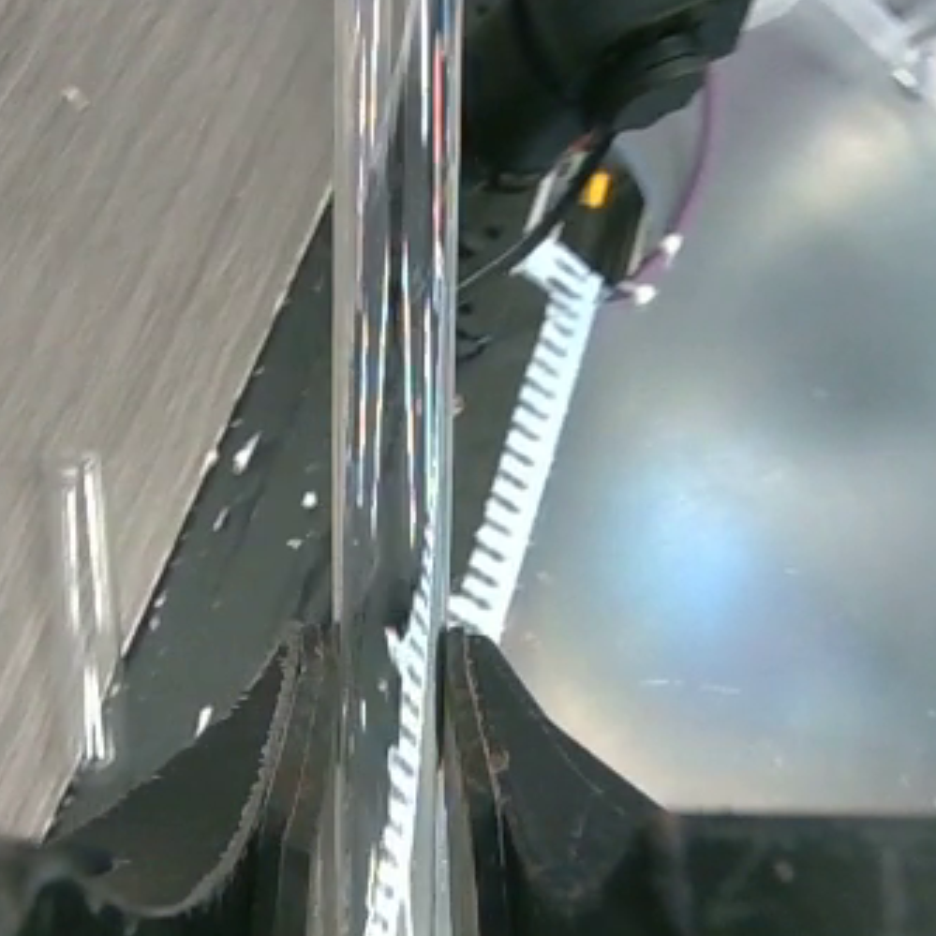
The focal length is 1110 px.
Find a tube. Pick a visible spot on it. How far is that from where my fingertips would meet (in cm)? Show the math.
Where the fingertips would meet: at (388, 641), depth: about 14.9 cm
Tube: at (88, 639), depth: about 34.3 cm
Forward = object depth - fingertip depth = 34.3 - 14.9 = 19.4 cm
Right of the fingertips: about -9.8 cm
Down from the fingertips: about 2.3 cm
Straight-line distance = sqrt(forward^2 + right^2 + down^2) = sqrt(19.4^2 + (-9.8)^2 + 2.3^2) = 21.9 cm
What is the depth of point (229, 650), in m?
0.366
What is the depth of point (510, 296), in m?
0.464
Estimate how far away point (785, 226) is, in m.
0.582
